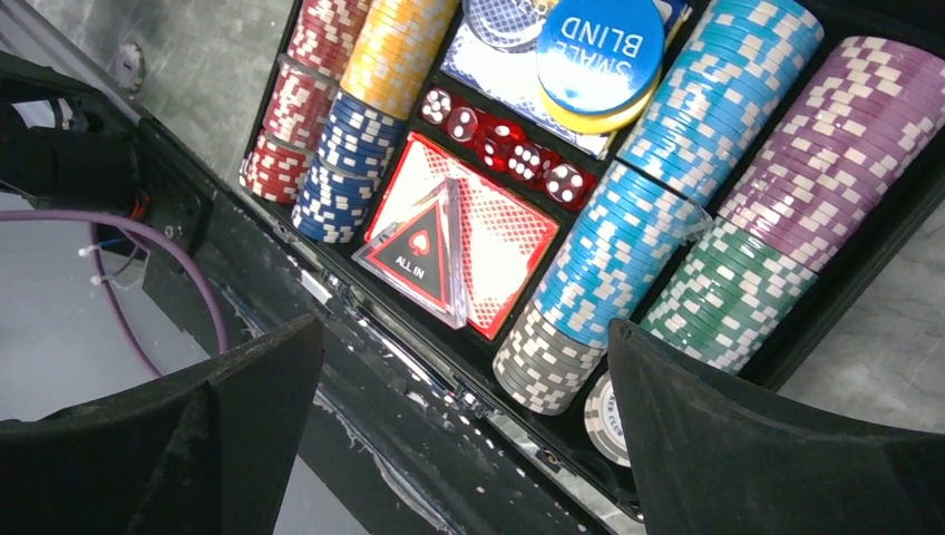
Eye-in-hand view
In which direction and by how much should the end effector translate sideways to align with the poker chip at pixel (749, 49) in centimetres? 9.3 cm right
Is the gripper to the left of the blue round disc in the image? Answer yes or no. yes
Determine the axial distance between the fingertips and the poker chip at pixel (749, 49). Give it in centimetres. 7.3 cm
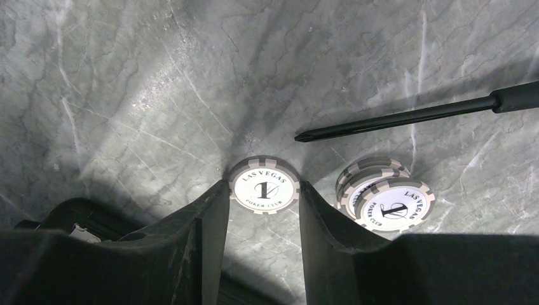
In which direction and by how much should the end effector translate sideways to align with the screwdriver in centimetres? 9.8 cm right
